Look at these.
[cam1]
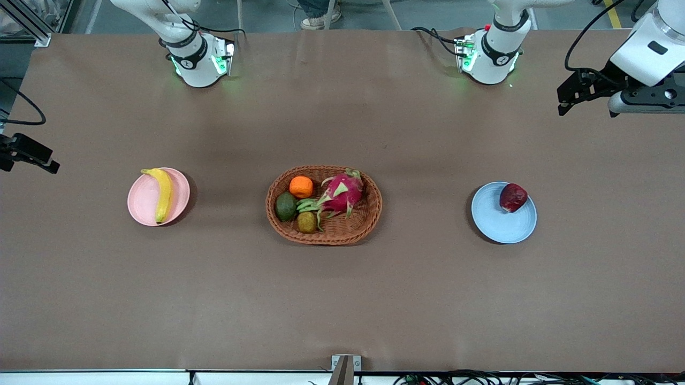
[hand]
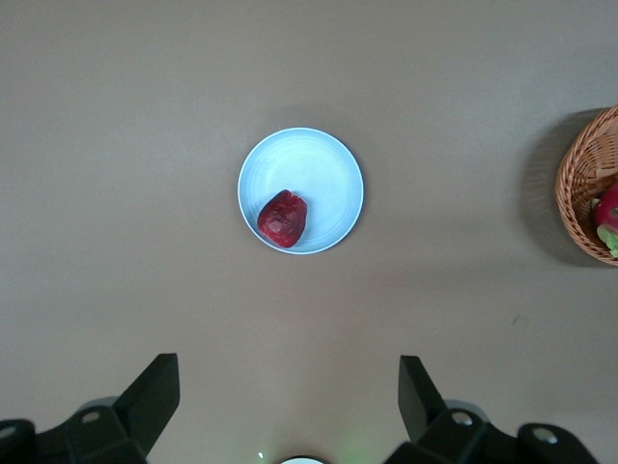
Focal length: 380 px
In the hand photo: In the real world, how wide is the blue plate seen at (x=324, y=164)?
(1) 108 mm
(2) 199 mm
2
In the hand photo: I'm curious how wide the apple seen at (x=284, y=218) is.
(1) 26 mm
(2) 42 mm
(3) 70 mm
3
